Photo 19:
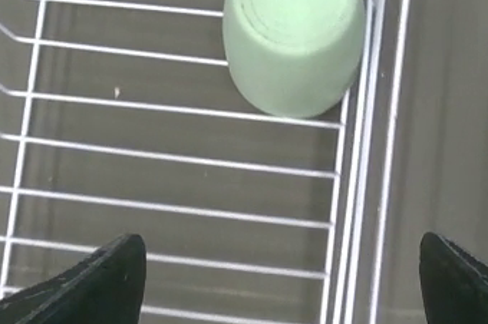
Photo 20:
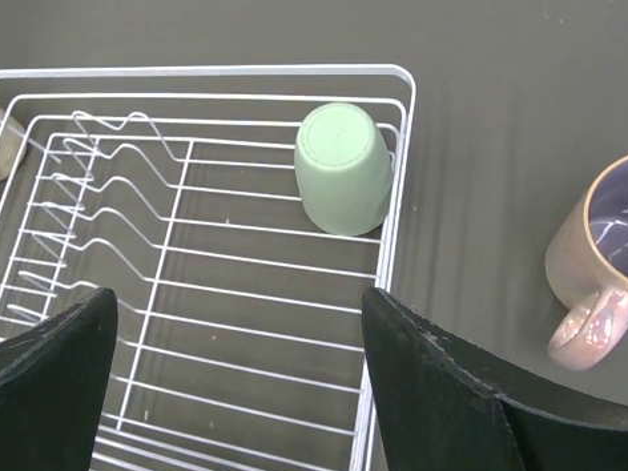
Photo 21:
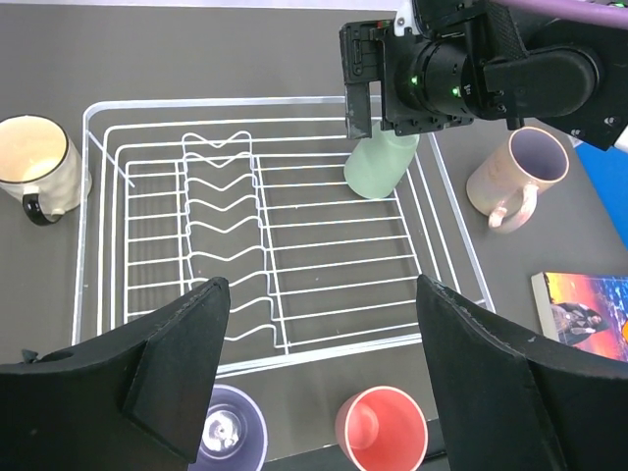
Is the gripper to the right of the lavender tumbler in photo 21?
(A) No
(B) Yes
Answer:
(B)
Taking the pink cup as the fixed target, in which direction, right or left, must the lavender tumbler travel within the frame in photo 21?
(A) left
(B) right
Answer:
(B)
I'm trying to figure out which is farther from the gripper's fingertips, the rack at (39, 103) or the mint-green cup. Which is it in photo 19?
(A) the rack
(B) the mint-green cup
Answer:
(A)
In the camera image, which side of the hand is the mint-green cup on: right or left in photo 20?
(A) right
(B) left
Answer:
(A)
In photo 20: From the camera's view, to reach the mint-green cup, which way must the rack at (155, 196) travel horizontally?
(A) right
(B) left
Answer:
(A)
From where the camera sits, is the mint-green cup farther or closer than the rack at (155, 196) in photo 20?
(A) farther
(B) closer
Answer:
(B)
